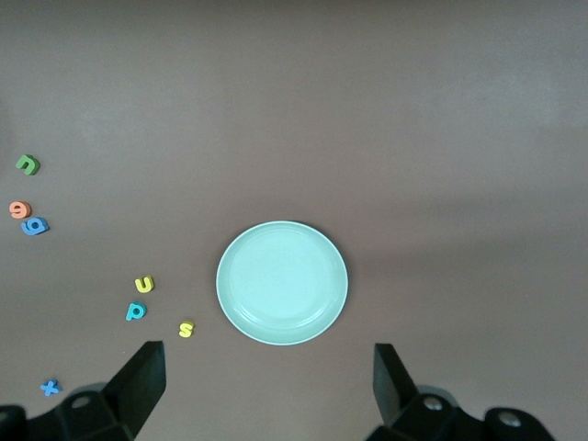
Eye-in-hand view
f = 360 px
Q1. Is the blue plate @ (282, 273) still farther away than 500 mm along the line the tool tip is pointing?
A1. No.

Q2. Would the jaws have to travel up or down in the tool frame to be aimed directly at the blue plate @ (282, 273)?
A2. Down.

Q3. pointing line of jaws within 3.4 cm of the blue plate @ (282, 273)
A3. No.

